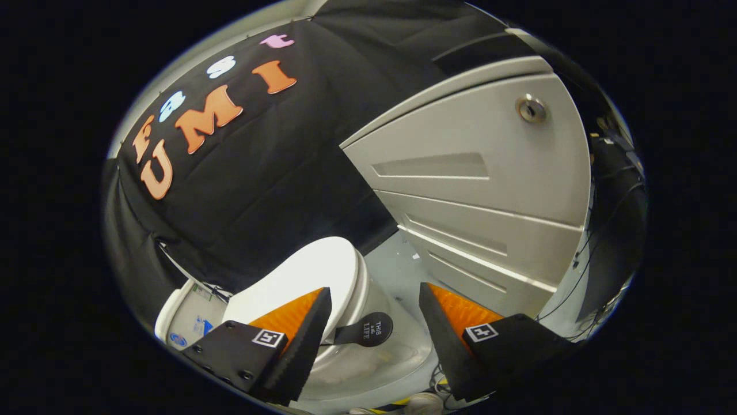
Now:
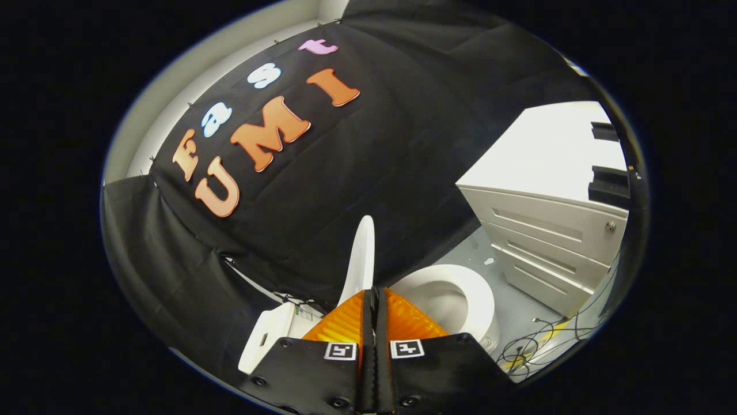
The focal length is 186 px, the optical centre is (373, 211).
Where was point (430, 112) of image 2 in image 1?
[361, 100]
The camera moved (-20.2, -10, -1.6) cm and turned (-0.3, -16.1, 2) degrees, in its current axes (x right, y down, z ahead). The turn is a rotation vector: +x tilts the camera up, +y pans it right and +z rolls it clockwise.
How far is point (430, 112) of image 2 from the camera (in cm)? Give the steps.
In image 1: (361, 100)
Lens distortion: too large to triangulate
Depth by eye ≈ 100.6 cm
